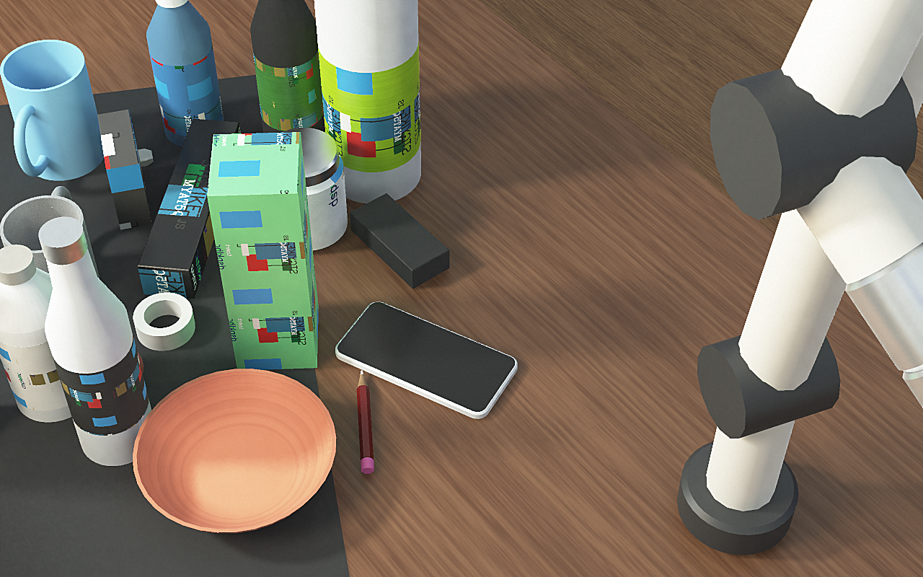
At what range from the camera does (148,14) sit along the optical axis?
5.013 ft

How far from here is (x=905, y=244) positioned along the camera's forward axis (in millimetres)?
660

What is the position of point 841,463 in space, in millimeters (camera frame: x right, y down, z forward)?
(301, 139, 1131)

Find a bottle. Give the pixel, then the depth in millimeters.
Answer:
[28, 337], 1078 millimeters

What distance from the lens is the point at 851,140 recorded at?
0.656 metres

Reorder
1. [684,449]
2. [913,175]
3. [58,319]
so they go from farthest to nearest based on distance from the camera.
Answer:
[913,175]
[684,449]
[58,319]

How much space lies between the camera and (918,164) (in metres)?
2.540

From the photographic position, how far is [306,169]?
4.008ft

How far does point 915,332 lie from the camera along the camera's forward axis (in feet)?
2.173

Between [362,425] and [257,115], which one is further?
[257,115]

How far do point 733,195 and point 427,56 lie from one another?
822mm

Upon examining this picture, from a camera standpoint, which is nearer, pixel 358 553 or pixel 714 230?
pixel 358 553

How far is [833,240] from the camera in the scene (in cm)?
67.3

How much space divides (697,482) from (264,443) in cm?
34.2

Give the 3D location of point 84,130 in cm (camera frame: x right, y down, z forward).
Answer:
(-35.1, -14.6, 132.4)

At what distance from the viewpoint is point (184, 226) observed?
4.116 feet

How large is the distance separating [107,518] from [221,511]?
8.7 cm

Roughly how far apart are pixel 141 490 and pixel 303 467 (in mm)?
126
